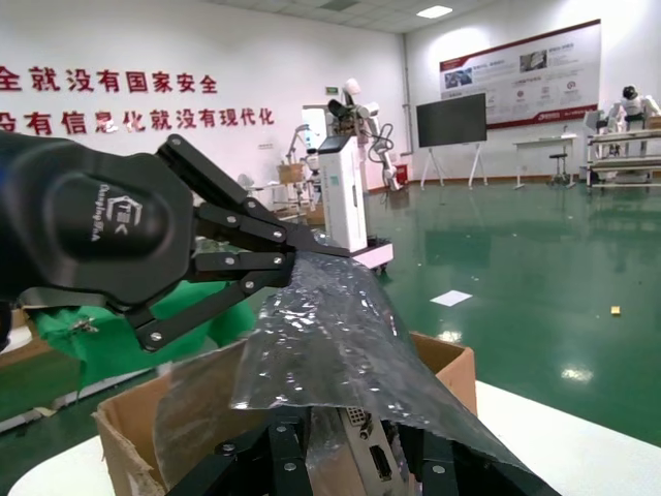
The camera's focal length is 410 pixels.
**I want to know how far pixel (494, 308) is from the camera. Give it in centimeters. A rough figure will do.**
254 centimeters

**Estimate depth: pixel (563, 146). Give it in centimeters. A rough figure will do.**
584 centimeters

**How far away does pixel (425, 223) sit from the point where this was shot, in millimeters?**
5014 millimeters

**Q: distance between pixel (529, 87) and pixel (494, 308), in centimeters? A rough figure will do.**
483 centimeters

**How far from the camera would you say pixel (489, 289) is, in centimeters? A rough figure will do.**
284 centimeters

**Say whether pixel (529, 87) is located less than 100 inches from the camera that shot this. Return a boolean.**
False

